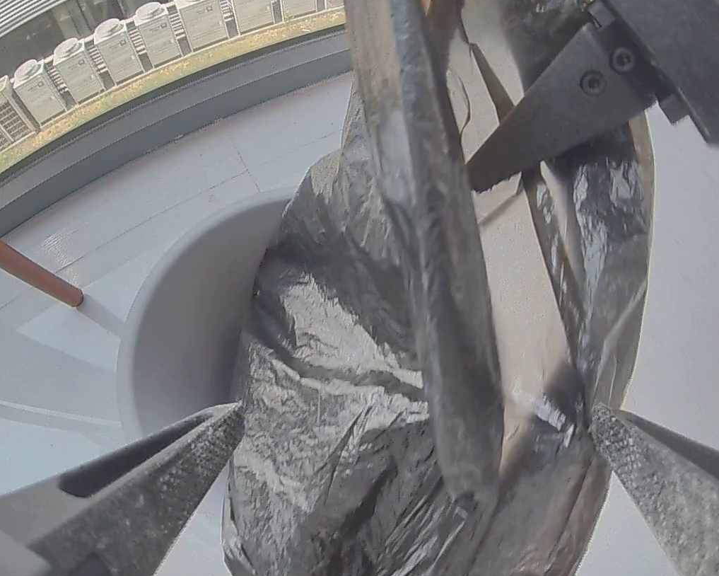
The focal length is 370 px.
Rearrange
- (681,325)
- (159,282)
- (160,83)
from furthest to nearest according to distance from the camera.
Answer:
(160,83) → (681,325) → (159,282)

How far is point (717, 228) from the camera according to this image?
50.6cm

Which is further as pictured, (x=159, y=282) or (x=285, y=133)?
(x=285, y=133)

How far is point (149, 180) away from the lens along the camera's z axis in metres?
0.556

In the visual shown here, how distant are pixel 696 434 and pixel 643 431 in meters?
0.536

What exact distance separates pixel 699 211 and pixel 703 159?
0.186 metres

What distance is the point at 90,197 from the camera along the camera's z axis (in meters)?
0.546

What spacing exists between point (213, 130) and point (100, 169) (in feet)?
0.681

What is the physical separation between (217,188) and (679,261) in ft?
2.528

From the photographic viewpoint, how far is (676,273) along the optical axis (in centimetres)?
47.4

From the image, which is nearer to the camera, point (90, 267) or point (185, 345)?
point (185, 345)

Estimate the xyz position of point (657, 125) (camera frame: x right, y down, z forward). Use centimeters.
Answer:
(66.6, -34.9, 61.3)

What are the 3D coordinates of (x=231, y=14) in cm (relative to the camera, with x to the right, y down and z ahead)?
(-23.4, -45.5, 51.5)

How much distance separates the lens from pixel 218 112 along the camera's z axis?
0.585 metres

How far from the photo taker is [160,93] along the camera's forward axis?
559 mm

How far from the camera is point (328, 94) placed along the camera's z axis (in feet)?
2.059

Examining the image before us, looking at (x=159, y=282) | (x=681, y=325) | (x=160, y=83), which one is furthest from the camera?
(x=160, y=83)

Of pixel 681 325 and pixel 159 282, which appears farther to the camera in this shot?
pixel 681 325

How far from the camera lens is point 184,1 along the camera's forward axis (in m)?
0.458

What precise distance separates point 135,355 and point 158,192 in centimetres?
42.9

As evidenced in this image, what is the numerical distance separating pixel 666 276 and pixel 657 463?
595mm

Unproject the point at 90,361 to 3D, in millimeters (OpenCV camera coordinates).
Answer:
(-361, 107, 445)

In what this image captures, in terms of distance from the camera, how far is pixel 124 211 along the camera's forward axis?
534 mm
